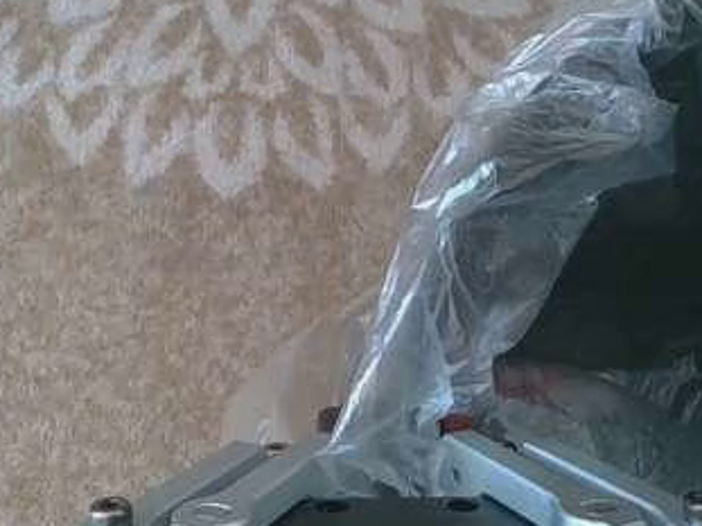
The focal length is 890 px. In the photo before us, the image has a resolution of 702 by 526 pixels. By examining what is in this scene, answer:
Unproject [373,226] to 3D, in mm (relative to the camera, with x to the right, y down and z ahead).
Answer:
(12, -20, 490)

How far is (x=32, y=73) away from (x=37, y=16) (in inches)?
1.50

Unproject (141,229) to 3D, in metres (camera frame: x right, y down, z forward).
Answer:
(-0.113, -0.018, 0.478)

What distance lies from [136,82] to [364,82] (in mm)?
132

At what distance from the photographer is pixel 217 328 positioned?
18.32 inches

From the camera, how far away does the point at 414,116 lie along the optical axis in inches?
20.25

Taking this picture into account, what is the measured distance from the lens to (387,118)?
51.2 centimetres

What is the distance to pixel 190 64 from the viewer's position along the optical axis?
511 millimetres

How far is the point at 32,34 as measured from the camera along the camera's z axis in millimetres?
508

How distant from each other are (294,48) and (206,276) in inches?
5.84

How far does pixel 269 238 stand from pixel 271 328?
0.164 feet

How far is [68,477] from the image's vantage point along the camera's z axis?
435 millimetres

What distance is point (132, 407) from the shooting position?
44.8cm

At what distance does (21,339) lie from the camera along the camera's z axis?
0.454 metres

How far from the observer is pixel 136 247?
0.475m

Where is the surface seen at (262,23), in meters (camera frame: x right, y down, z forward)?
(-0.052, -0.143, 0.524)
